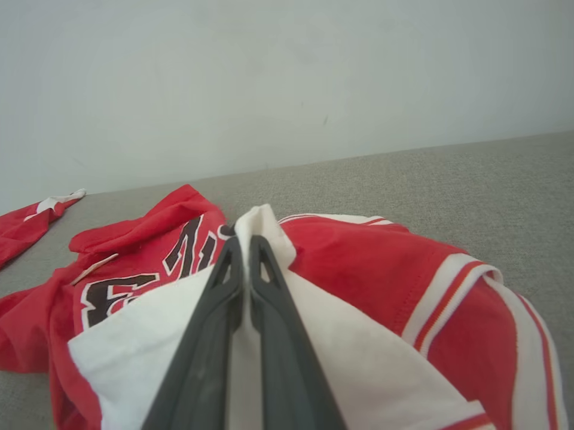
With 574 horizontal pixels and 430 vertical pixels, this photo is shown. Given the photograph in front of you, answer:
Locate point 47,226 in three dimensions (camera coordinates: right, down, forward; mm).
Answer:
(-330, 16, 367)

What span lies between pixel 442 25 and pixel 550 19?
121mm

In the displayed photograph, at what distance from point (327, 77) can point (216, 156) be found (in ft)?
0.782

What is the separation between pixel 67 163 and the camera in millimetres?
613

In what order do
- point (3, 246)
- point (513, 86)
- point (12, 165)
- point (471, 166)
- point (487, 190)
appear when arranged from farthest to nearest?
point (12, 165)
point (513, 86)
point (3, 246)
point (471, 166)
point (487, 190)

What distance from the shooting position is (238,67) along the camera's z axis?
17.50 inches

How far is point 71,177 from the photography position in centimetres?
63.5

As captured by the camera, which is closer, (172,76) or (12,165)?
(172,76)

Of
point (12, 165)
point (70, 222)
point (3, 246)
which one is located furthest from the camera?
point (12, 165)

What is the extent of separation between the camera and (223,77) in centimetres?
45.6

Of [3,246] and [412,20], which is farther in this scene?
[412,20]

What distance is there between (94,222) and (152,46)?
298mm

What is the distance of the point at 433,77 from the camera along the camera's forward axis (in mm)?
418

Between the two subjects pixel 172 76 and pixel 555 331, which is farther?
pixel 172 76

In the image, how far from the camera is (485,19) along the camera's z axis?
1.216 feet

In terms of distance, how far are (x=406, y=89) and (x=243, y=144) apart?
10.56 inches

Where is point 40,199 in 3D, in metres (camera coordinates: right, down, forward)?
(-0.647, -0.042, 0.697)

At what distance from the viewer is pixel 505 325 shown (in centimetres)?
13.1

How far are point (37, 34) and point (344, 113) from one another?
551 millimetres

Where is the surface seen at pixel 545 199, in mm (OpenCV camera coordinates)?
(185, -11, 225)

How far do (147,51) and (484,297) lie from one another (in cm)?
53.3

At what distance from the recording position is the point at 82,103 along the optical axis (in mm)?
520

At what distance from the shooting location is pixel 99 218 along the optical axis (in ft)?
1.160
